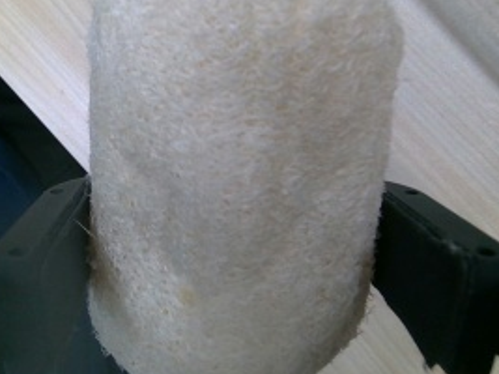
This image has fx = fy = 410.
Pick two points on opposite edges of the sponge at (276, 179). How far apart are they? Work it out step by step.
Physical span ≈ 5.5 cm
Edges: (92, 179), (384, 179)
Span in the image = 384 - 92 = 292 px
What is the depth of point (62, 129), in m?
0.23
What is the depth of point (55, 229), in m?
0.08
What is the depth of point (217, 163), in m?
0.07
